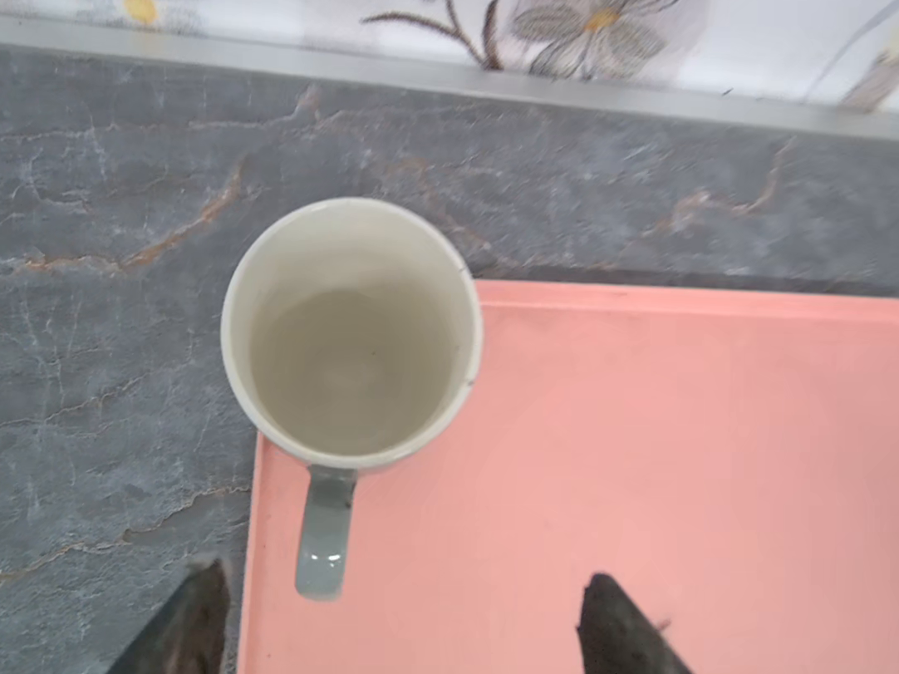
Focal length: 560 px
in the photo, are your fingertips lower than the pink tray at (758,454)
Yes.
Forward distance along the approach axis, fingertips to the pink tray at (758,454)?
Close to 15.0 cm.
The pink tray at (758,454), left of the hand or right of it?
Right.
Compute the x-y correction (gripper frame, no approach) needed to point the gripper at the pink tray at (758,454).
It's 18.1 cm right and 11.1 cm down in the gripper's frame.
